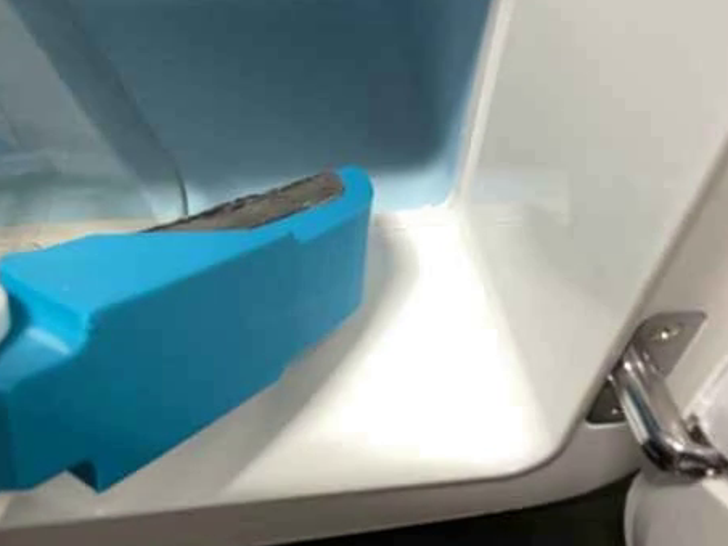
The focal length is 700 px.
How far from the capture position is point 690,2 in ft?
0.313

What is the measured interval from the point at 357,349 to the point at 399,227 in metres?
0.042

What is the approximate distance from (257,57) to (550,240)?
145mm

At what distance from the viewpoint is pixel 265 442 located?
151 mm

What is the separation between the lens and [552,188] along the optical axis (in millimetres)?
140

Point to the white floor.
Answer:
(418,374)

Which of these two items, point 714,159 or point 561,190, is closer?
point 714,159

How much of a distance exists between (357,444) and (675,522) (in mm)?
63

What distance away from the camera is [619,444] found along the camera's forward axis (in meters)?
0.145

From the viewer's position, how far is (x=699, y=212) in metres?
0.100

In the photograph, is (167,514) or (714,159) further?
(167,514)

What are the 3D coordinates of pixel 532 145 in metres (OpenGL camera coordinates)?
(0.035, 0.027, -0.148)

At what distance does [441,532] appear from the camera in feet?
0.550

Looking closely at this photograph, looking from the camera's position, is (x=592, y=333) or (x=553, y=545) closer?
(x=592, y=333)

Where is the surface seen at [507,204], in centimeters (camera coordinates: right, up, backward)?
(3.3, 1.6, -16.3)

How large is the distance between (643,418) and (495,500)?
0.156 ft

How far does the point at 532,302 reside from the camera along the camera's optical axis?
0.150 metres

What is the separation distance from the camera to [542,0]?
0.460 ft
